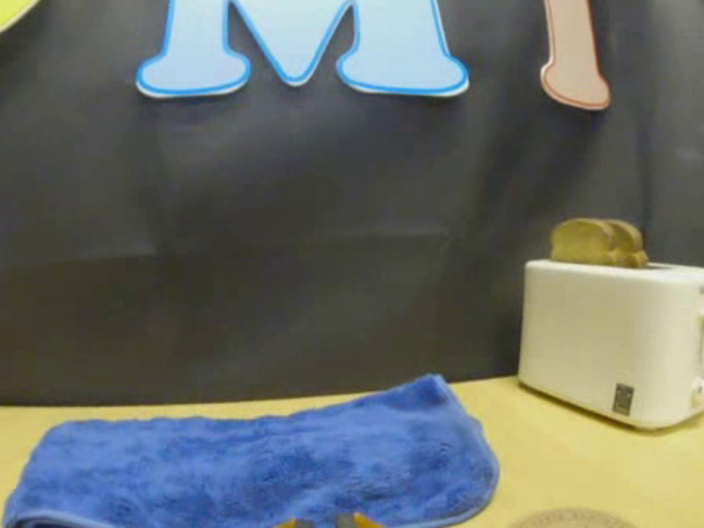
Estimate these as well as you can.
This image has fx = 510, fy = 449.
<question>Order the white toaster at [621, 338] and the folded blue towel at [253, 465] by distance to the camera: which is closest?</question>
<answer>The folded blue towel</answer>
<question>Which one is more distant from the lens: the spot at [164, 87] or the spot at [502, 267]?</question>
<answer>The spot at [502, 267]</answer>
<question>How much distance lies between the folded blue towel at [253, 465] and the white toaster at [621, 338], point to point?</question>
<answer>34.6 cm</answer>
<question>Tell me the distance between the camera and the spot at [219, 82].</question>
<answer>51.1 cm</answer>
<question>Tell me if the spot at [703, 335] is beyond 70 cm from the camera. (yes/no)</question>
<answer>No</answer>
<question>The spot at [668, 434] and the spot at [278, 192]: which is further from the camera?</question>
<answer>The spot at [278, 192]</answer>
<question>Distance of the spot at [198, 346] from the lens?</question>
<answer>53.4 cm</answer>
